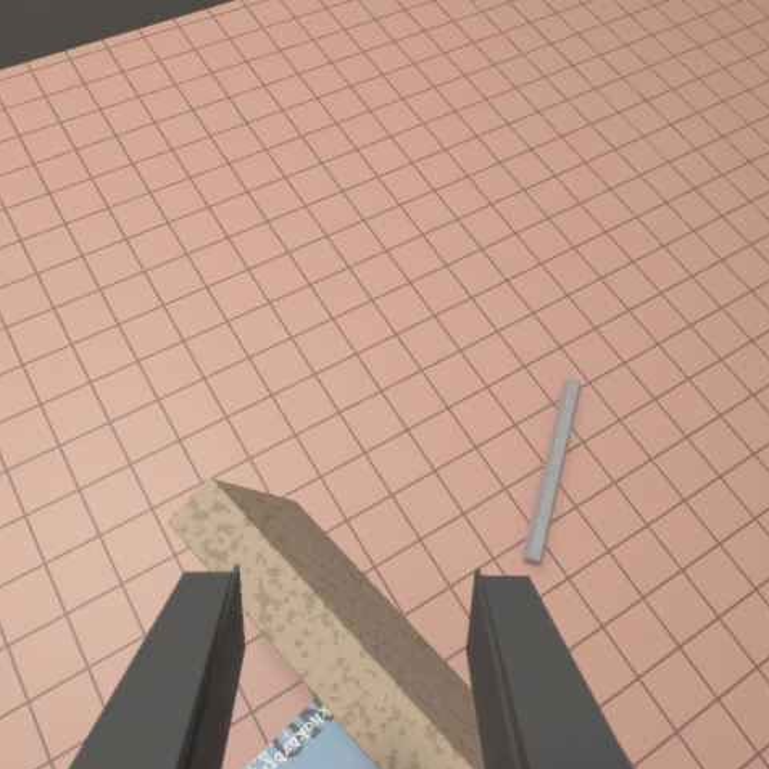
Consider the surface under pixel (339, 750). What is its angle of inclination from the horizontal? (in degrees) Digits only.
0

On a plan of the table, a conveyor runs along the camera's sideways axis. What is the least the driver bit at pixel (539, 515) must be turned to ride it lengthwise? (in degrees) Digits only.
72

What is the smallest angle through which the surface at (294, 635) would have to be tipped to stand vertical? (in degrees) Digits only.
70

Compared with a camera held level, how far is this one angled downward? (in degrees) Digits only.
62

